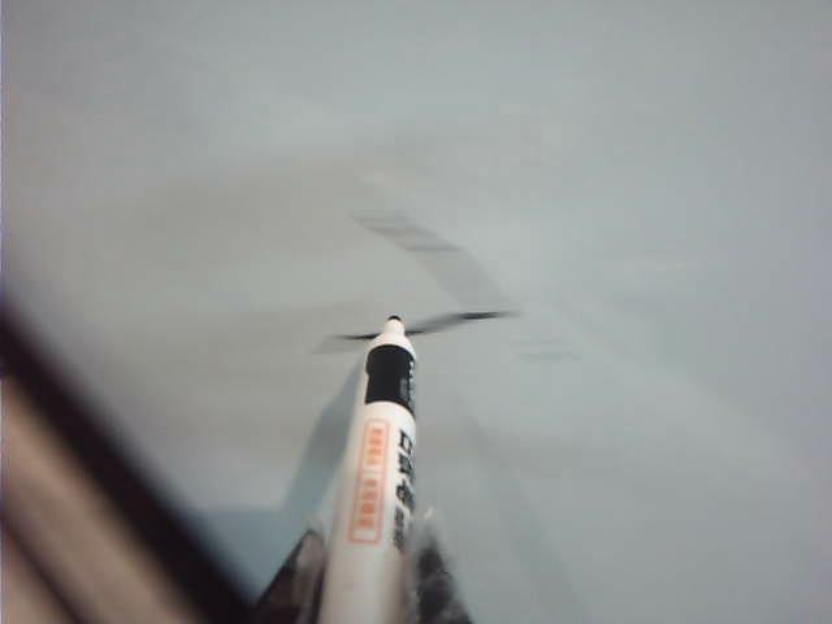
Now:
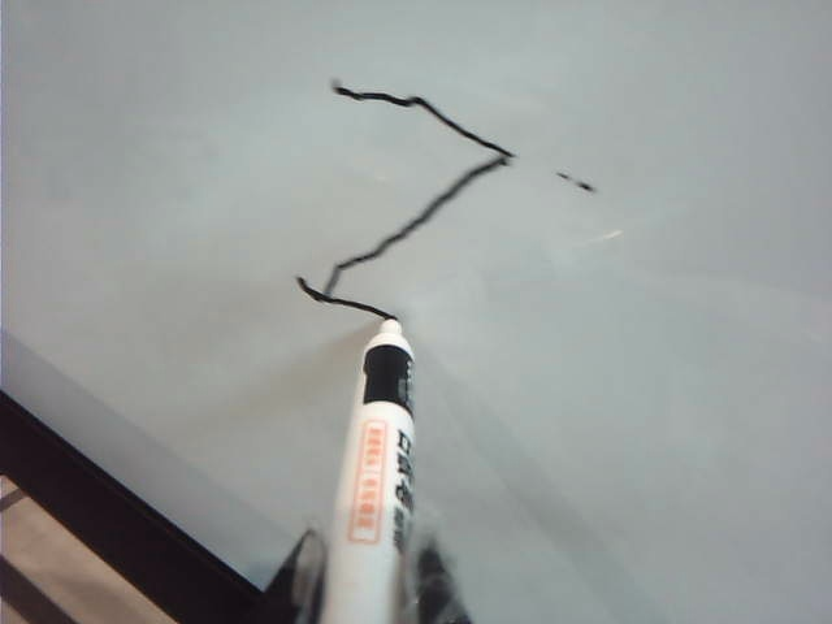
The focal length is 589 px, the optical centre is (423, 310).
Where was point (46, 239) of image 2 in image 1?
[116, 213]
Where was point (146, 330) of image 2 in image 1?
[182, 318]
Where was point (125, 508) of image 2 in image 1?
[110, 449]
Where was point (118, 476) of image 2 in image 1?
[112, 419]
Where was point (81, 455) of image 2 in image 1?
[81, 389]
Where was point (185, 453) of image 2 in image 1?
[182, 423]
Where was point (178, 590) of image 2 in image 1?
[140, 534]
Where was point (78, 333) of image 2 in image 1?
[118, 295]
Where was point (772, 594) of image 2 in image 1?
out of view
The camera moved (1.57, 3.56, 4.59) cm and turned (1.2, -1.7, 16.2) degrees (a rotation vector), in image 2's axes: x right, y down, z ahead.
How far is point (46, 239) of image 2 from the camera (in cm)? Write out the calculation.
Match in image 1: (116, 213)
Lens distortion: small
Corrected for the turn = (116, 213) rotated by (-1.2, 1.7, -16.2) degrees = (125, 312)
Shift in x = 125 − 46 = 79 px
Pixels from centre = 125 − 423 = -298 px
Depth = (focal length × move right − pixels from centre × move ahead) / shift = (589 × 1.57 − (-298) × 4.59) / 79 = (924.73 − (-1367.82)) / 79 = 2292.55 / 79 = 29.0 cm
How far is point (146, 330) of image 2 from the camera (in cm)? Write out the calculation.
Match in image 1: (182, 318)
Lens distortion: small
Corrected for the turn = (182, 318) rotated by (-1.2, 1.7, -16.2) degrees = (215, 394)
Shift in x = 215 − 146 = 69 px
Pixels from centre = 215 − 423 = -208 px
Depth = (focal length × move right − pixels from centre × move ahead) / shift = (589 × 1.57 − (-208) × 4.59) / 69 = (924.73 − (-954.72)) / 69 = 1879.45 / 69 = 27.2 cm
